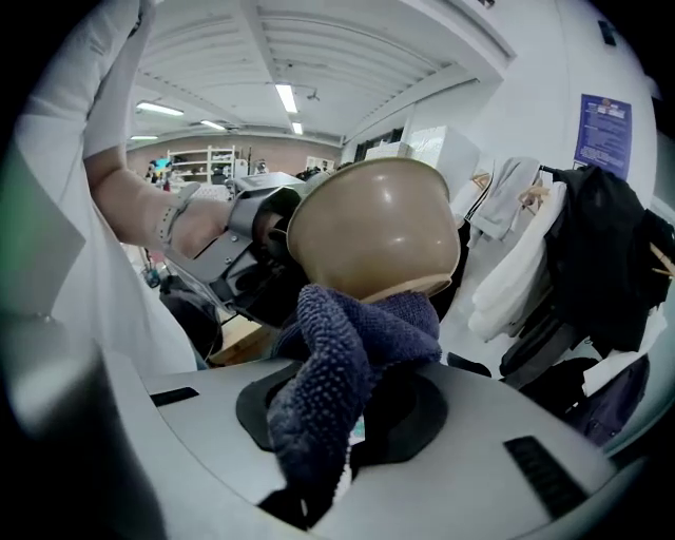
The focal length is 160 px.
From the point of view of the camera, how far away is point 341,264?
8.5 cm

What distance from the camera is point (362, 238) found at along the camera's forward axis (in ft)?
0.256

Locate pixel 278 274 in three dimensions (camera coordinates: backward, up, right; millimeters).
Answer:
(-147, -6, -64)

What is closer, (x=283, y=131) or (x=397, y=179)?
(x=397, y=179)

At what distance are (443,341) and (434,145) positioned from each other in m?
1.437

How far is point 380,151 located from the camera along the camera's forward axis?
1399mm

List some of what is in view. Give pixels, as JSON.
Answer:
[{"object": "dark blue cloth", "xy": [344, 365]}]

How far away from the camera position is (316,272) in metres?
0.097

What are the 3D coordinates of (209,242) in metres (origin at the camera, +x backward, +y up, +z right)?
(-0.110, 0.022, -0.115)

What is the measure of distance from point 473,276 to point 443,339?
0.530 meters

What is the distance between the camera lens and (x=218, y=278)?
0.301 feet

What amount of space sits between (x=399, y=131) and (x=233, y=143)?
4.704 metres

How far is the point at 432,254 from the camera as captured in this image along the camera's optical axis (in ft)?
0.257

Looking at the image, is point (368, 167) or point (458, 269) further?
point (458, 269)

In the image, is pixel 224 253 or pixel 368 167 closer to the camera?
pixel 368 167

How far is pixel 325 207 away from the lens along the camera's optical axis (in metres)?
0.082

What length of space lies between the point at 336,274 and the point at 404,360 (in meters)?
0.061

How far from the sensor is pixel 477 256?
87.8 centimetres
